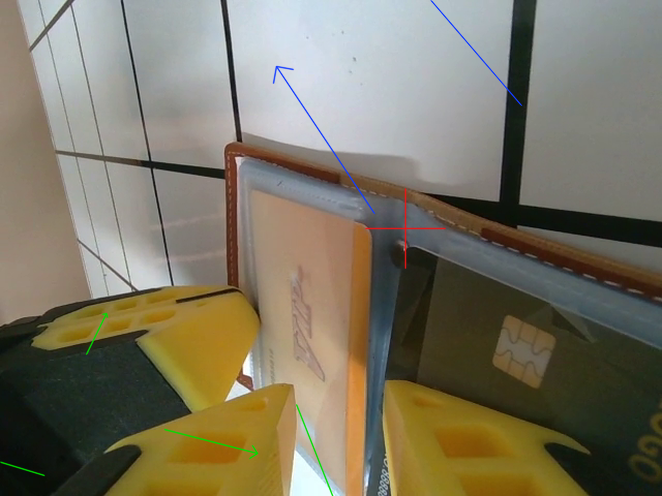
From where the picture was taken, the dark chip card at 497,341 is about 7.3 cm away.
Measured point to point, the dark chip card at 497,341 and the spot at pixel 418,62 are 5.8 cm apart.
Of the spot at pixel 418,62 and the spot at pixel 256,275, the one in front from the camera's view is the spot at pixel 418,62.
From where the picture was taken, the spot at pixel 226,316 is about 13.2 cm away.
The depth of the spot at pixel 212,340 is 12.7 cm.
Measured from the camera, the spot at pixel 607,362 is 6.1 cm away.
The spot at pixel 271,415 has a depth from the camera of 7.3 cm.
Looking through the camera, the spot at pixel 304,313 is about 11.5 cm away.
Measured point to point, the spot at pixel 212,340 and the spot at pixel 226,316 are 0.9 cm apart.
